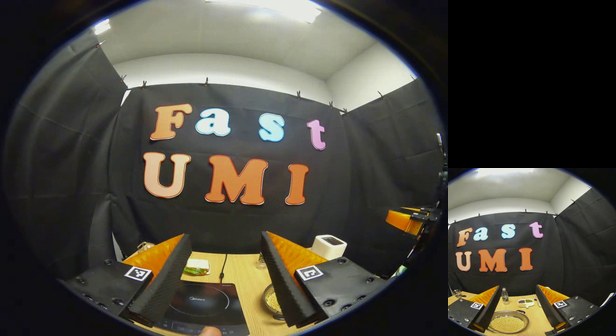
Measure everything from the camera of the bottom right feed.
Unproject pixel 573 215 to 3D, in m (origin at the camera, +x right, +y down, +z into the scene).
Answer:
(0.643, -0.590, 0.846)

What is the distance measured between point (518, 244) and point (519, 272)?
15.28 inches

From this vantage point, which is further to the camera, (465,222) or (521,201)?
(521,201)

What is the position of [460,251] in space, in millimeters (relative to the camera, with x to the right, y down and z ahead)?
(-930, -21, 635)

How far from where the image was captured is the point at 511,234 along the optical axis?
2.980 feet

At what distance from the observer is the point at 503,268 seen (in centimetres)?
78.9

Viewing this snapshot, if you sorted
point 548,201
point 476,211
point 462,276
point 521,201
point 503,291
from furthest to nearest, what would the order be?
point 548,201
point 521,201
point 476,211
point 462,276
point 503,291

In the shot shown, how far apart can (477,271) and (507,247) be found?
501mm

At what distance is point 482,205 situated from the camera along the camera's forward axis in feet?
3.474

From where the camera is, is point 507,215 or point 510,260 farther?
point 507,215

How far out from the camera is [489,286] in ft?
2.297

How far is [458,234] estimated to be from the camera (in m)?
0.614

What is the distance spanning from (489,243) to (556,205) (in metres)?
2.102

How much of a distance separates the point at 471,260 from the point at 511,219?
85.9 cm

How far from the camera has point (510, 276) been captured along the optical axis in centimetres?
79.5

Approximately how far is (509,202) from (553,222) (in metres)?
1.263

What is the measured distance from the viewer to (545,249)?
0.968 metres

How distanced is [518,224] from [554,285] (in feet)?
3.491

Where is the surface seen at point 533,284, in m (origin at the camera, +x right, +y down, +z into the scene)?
(0.035, 0.457, 0.844)

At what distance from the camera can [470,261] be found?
68.5cm

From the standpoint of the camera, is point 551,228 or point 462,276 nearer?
point 462,276

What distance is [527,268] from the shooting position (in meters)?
0.863

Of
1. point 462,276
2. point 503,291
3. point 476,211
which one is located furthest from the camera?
point 476,211
